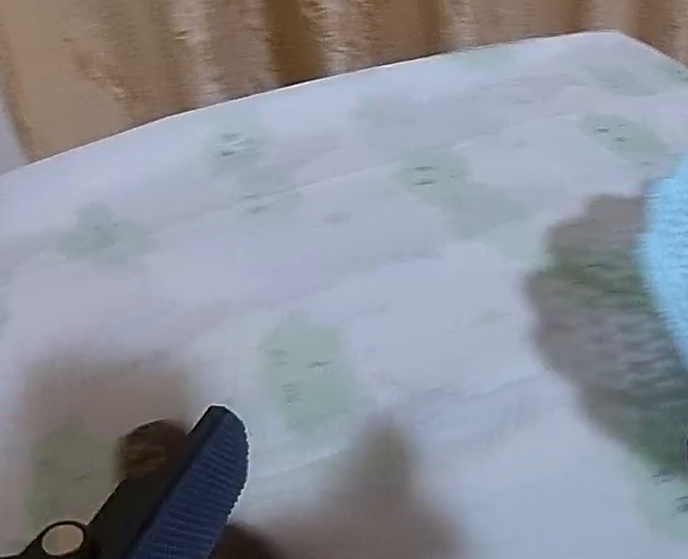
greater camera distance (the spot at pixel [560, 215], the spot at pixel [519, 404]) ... The spot at pixel [560, 215]
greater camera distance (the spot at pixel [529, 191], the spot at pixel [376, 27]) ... The spot at pixel [376, 27]
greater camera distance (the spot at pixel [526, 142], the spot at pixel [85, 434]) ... The spot at pixel [526, 142]
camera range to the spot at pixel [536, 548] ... 19.5 centimeters
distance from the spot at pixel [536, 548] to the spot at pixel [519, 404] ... 6.6 centimeters
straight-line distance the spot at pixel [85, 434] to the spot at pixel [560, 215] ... 27.7 centimeters
